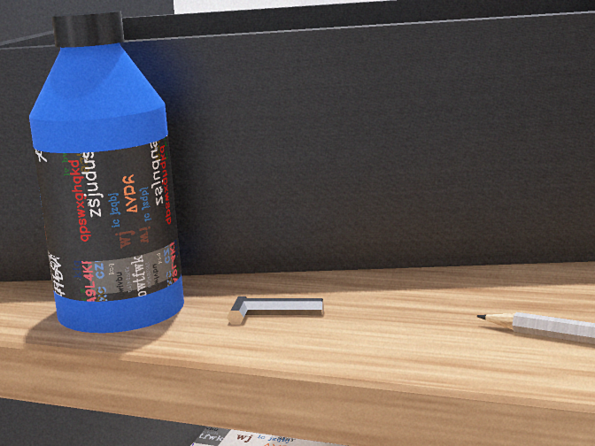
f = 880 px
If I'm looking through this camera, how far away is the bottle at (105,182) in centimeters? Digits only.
36.7
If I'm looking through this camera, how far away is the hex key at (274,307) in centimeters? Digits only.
39.3
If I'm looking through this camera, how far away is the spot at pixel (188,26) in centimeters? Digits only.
69.8
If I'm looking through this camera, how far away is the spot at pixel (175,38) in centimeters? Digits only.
42.0
